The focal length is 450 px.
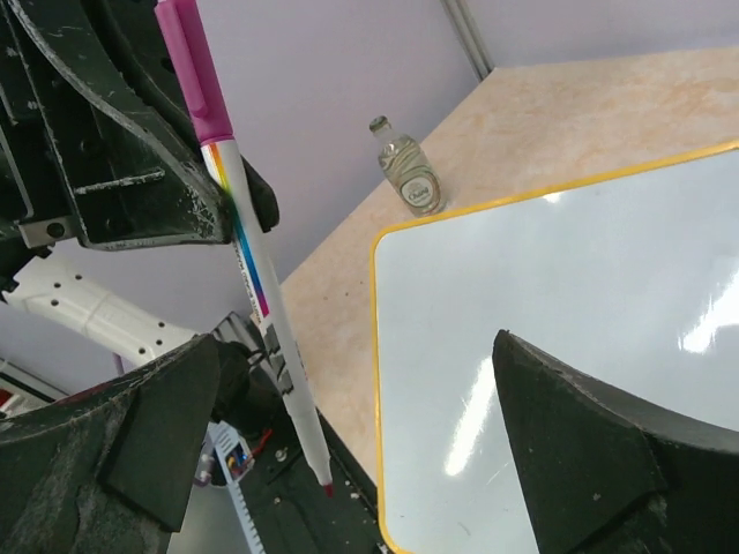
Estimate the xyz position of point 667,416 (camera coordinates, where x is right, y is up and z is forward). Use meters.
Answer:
(0.053, -0.024, 0.080)

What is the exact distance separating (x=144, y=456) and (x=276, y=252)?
0.796m

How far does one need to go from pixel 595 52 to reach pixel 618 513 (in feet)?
2.813

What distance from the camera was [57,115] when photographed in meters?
0.164

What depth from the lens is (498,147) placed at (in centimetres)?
73.2

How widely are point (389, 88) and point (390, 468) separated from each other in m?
0.739

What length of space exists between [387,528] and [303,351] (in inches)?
13.07

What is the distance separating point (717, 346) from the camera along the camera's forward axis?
0.833 ft

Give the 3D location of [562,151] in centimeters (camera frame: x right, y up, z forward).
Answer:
(27.2, 18.2, 63.3)

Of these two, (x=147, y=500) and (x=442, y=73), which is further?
(x=442, y=73)

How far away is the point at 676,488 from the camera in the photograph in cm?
6.3

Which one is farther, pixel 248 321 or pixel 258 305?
pixel 248 321

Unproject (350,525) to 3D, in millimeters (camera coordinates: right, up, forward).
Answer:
(-19, -239, 439)

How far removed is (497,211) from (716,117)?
14.76 inches

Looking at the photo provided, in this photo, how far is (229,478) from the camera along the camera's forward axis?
22.66 inches

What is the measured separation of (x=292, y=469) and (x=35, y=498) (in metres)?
0.493

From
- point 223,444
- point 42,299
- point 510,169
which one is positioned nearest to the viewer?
point 42,299

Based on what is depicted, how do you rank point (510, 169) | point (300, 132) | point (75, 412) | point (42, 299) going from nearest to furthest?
point (75, 412) < point (42, 299) < point (510, 169) < point (300, 132)

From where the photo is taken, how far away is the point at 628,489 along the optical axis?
0.241ft

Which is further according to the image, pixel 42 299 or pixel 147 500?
pixel 42 299

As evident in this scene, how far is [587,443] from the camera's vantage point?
0.087 m

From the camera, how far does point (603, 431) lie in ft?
0.266

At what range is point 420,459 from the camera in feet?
1.198
